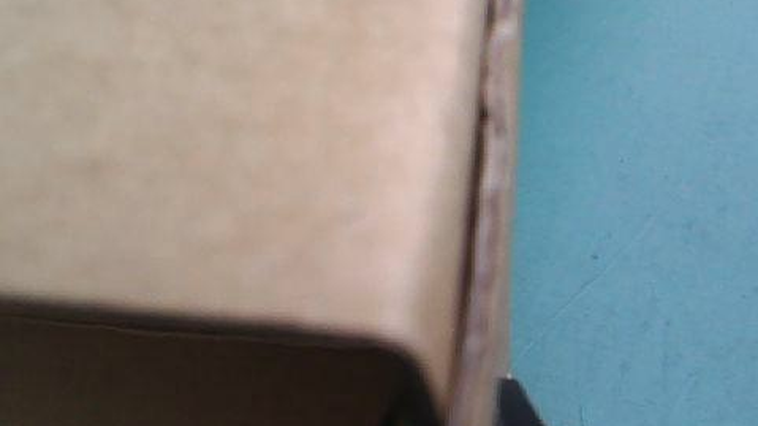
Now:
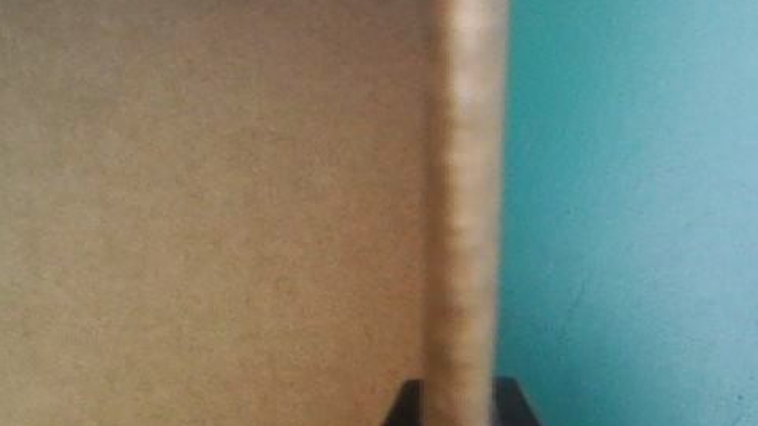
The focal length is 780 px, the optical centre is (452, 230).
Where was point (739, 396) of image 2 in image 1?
[595, 256]
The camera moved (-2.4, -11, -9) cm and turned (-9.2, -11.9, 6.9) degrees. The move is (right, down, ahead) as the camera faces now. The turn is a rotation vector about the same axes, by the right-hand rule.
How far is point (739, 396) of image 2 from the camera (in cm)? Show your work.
In image 1: (595, 256)
Lens distortion: small
Corrected for the turn = (595, 256) rotated by (9.2, 11.9, -6.9) degrees = (768, 99)
Parallax in y = 99 - 396 = -297 px
Pixels from centre = 99 - 230 = -131 px
Depth = (focal length * move down - pixels from centre * move ahead) / parallax = (780 * (-11) - (-131) * (-9)) / (-297) = (-8580 - 1179) / (-297) = -9759 / (-297) = 32.9 cm
